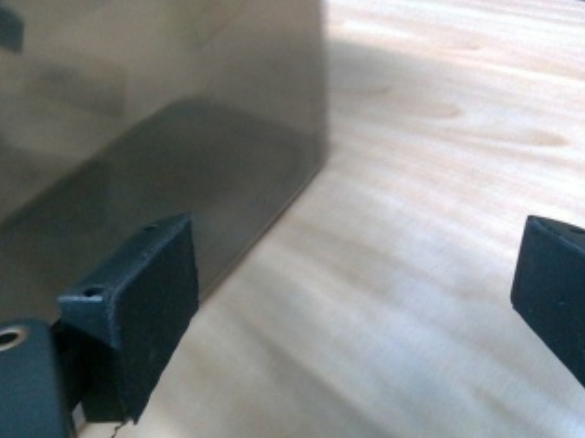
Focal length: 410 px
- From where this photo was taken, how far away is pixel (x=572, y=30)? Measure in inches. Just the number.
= 9.0
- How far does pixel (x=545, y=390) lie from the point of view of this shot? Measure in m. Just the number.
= 0.114
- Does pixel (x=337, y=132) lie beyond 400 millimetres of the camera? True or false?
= False.
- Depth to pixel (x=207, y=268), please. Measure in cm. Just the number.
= 15.2
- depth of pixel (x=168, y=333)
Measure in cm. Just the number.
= 8.0
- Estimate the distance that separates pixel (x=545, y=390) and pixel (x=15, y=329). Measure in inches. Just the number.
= 5.2
